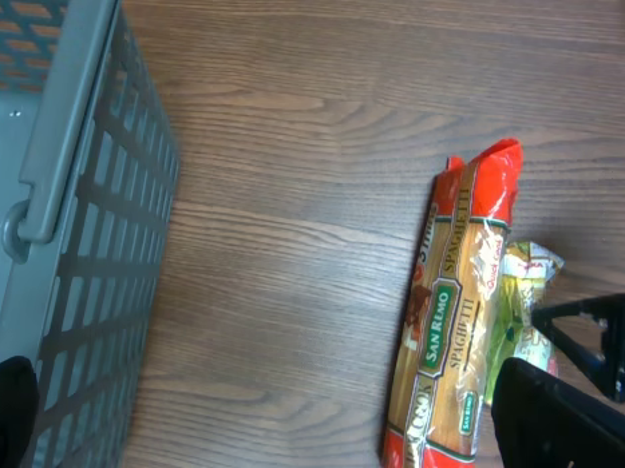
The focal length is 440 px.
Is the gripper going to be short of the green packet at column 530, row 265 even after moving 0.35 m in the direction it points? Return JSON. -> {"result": false}
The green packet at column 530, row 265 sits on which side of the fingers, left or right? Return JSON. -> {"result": "right"}
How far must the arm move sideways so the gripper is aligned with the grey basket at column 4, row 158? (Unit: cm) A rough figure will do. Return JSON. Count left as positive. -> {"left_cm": 26}
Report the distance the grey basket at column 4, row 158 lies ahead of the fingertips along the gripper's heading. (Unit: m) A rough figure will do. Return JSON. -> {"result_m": 0.36}
